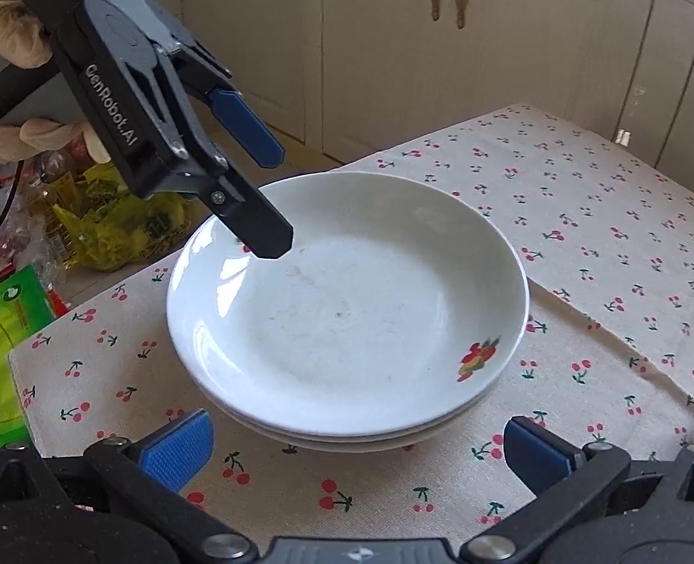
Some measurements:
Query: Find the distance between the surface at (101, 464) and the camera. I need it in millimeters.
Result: 75 mm
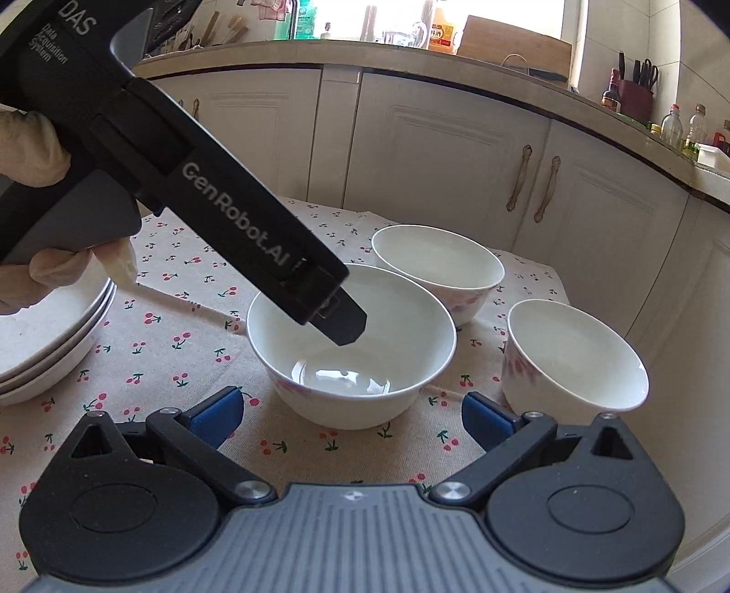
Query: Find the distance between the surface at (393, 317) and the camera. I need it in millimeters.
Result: 211 mm
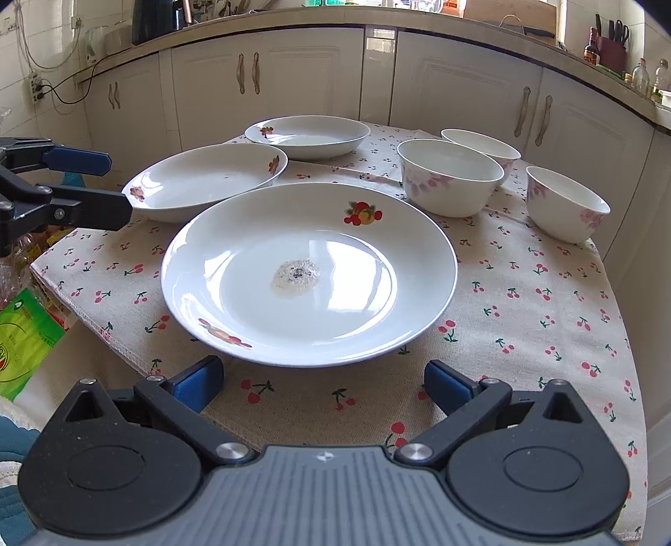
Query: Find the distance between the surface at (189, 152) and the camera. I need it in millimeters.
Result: 344 mm
